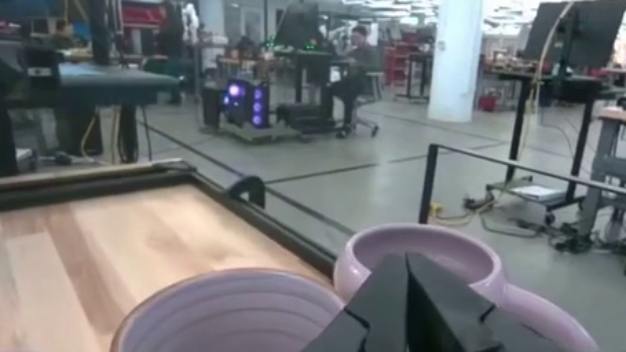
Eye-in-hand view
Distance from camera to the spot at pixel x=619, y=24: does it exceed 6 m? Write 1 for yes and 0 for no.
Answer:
0
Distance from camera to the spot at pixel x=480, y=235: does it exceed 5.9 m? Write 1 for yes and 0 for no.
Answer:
0
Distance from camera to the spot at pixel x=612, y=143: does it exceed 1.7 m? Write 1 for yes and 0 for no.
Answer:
1
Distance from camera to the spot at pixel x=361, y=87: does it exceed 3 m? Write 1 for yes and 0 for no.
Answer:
1
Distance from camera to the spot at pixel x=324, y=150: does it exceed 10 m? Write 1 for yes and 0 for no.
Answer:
0
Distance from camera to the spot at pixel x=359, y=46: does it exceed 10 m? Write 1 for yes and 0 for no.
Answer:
0
